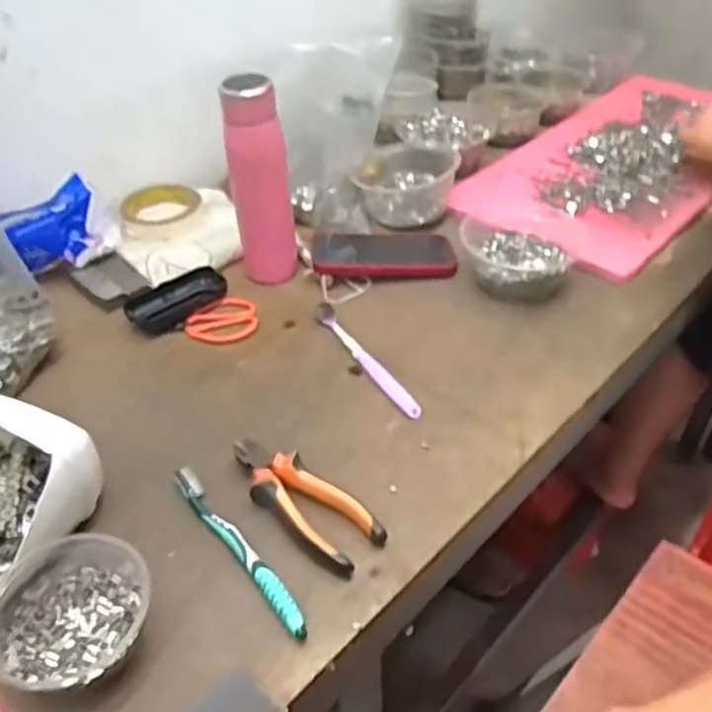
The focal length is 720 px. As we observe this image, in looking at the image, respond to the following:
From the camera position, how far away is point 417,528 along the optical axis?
55.9 cm

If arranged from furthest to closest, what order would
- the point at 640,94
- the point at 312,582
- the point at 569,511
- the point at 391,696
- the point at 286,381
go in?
the point at 569,511
the point at 640,94
the point at 391,696
the point at 286,381
the point at 312,582

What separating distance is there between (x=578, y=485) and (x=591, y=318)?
0.577 m

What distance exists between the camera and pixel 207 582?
0.530 m

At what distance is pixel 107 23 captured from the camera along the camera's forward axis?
0.781 meters

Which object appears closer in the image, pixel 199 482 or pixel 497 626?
pixel 199 482

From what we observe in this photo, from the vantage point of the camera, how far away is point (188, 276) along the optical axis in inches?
31.37

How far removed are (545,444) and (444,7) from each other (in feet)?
2.575

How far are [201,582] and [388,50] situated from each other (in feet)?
2.023

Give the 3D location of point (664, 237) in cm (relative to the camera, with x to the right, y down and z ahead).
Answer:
(35.9, -13.8, 83.4)

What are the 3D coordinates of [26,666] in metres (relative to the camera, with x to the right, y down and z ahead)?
(-0.209, 0.197, 0.458)

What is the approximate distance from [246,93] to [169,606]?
0.464m

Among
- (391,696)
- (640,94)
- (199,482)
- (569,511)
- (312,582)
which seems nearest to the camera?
(312,582)

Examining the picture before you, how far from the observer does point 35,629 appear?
0.484m

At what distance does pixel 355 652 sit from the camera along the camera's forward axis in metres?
0.506

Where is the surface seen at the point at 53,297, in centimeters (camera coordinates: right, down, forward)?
(-31.5, -6.1, 75.7)

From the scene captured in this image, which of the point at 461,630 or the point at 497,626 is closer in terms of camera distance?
the point at 497,626

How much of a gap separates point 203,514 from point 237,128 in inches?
14.75

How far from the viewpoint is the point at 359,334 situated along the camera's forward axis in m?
0.736

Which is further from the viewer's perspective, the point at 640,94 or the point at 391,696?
the point at 640,94

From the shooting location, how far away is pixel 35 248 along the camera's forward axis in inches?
29.95

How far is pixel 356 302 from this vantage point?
779 millimetres

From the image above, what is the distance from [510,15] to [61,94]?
31.16 inches
